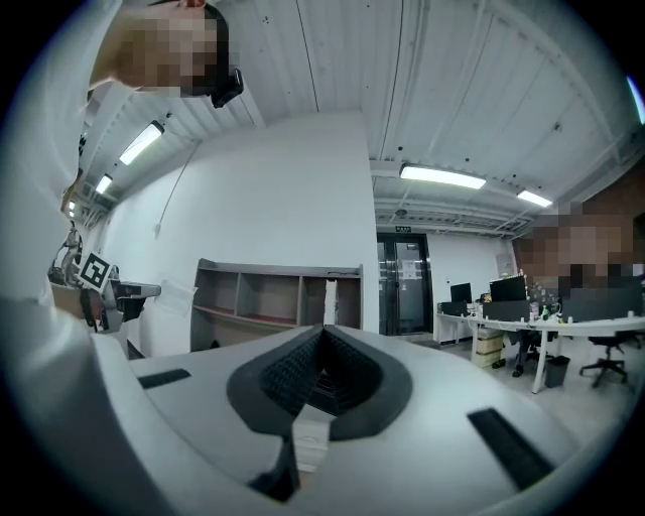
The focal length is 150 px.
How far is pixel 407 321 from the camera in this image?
3.00m

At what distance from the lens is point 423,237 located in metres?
3.46

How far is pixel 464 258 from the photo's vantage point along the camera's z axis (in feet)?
10.24

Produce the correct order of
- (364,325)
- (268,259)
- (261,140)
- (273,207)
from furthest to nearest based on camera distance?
(261,140)
(273,207)
(268,259)
(364,325)

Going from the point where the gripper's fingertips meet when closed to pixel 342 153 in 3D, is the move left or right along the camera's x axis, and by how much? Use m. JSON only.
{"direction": "right", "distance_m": 0.131}

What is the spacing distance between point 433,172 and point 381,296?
2653mm

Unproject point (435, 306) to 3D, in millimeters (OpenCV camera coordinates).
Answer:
(2539, 1260, 2933)

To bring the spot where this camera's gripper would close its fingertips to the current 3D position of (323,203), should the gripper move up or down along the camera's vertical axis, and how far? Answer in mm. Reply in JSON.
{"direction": "up", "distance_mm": 346}

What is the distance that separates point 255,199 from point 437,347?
3901 millimetres

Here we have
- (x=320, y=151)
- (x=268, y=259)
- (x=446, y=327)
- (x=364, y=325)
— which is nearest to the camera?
(x=364, y=325)

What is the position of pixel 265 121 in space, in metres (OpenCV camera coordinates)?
(-0.641, -1.407, 1.279)

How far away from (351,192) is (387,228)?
2.60 metres

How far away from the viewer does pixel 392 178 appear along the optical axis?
2.13 meters

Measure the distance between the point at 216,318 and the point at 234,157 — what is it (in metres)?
1.36

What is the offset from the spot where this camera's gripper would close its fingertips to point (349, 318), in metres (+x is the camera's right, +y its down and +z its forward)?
(0.122, 0.267, 0.581)

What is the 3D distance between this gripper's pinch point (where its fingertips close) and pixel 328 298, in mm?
477

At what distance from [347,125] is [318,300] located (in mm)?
1423

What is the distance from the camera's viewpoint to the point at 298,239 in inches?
32.98

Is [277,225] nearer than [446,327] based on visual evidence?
Yes

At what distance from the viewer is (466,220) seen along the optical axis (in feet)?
9.34

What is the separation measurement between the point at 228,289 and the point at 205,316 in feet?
0.74

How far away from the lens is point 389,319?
3066 millimetres

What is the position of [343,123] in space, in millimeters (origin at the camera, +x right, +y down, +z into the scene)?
(161, -1153, 1122)

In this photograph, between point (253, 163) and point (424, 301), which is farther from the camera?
point (424, 301)

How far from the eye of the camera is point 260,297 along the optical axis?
77.7 cm

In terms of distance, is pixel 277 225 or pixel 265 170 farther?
pixel 265 170

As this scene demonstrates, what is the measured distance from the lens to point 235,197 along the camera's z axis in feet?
3.28
